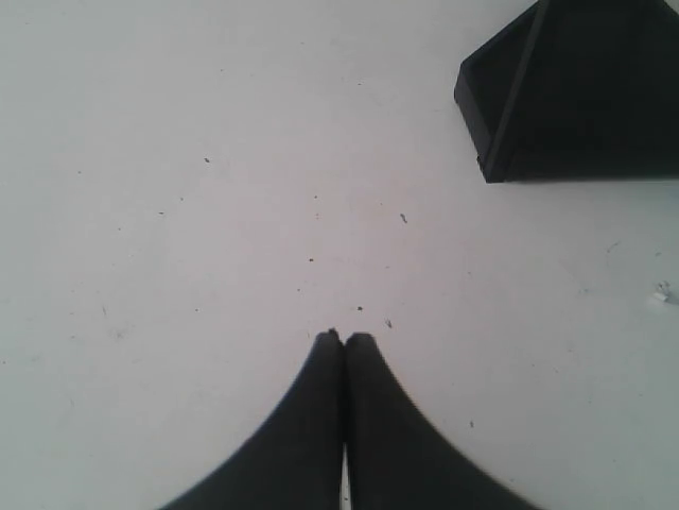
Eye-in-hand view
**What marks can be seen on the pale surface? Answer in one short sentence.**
It is dotted with small dark specks and scuffs.

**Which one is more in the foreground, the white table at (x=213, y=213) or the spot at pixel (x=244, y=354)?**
the spot at pixel (x=244, y=354)

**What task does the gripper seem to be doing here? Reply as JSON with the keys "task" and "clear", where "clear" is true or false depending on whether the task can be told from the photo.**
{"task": "unknown", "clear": false}

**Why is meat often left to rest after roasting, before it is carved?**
So it keeps more of its juices

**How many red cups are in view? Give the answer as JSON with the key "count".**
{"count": 0}

